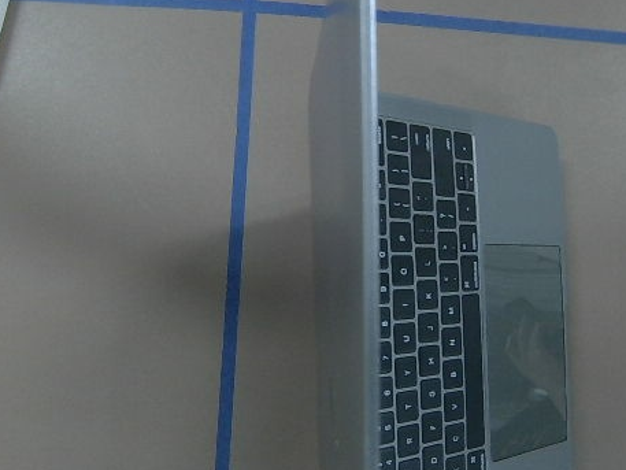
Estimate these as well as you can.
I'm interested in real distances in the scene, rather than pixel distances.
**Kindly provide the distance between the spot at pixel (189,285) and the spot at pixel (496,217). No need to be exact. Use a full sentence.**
The straight-line distance between the spot at pixel (189,285) and the spot at pixel (496,217) is 9 inches.

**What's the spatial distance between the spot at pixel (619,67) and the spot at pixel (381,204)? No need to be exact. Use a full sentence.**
The Euclidean distance from the spot at pixel (619,67) to the spot at pixel (381,204) measures 10 inches.

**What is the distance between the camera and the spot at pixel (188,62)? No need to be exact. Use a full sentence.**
The camera sees the spot at pixel (188,62) at a depth of 19 inches.

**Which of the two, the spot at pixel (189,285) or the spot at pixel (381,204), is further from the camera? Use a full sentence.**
Of the two, the spot at pixel (189,285) and the spot at pixel (381,204), the farther is the spot at pixel (189,285).

